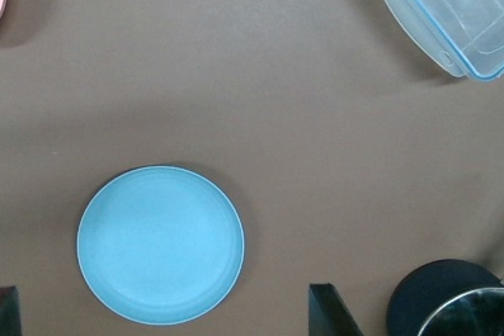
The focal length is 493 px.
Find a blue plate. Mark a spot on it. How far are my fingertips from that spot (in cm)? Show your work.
Where the fingertips would meet: at (166, 292), depth ≈ 16.4 cm
Blue plate: at (161, 246), depth ≈ 60.3 cm
Ahead = object depth − fingertip depth = 60.3 − 16.4 = 43.9 cm
Right of the fingertips ≈ -3.4 cm
Down from the fingertips ≈ 10.4 cm
Distance = √(ahead² + right² + down²) = √(43.9² + (-3.4)² + 10.4²) = 45.2 cm
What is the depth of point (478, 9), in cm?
53.7
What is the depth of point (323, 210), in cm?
60.5
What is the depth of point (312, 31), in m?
0.575
